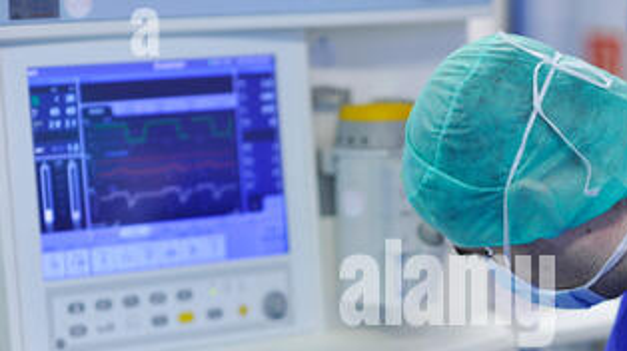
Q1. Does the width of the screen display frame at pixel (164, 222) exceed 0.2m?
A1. yep

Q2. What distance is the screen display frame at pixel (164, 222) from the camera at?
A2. Estimated at 2.27m.

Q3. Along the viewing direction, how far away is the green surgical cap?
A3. The depth is 1.86m.

